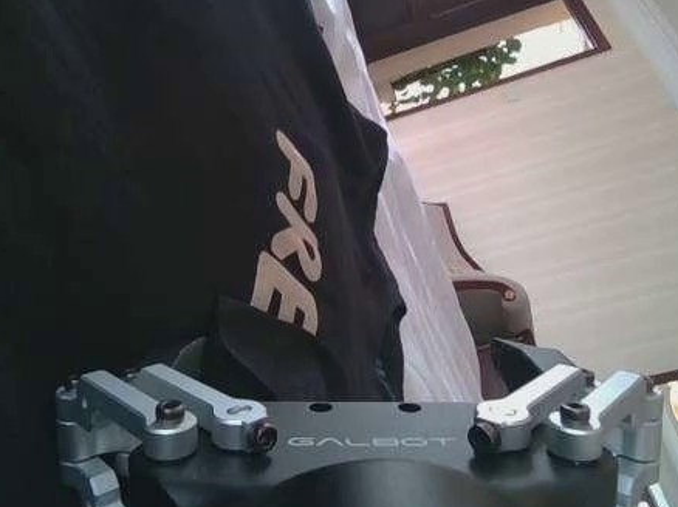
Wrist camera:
> Give the depth of the surface at (70, 496) relative to the camera.
Roughly 0.5 feet from the viewpoint.
> what depth is the surface at (527, 246) at
Maybe 12.5 feet.
> depth check: the surface at (256, 198) vs the surface at (568, 31), which is farther
The surface at (568, 31) is the farther one.
> Need the closer of the surface at (643, 257) and the surface at (20, 441) to the camera.
Should be the surface at (20, 441).
> Distance of the surface at (528, 116) from the lens?
About 14.1 feet from the camera.
> What's the straight distance from the surface at (527, 246) over to the surface at (70, 496)?
Close to 12.7 feet.
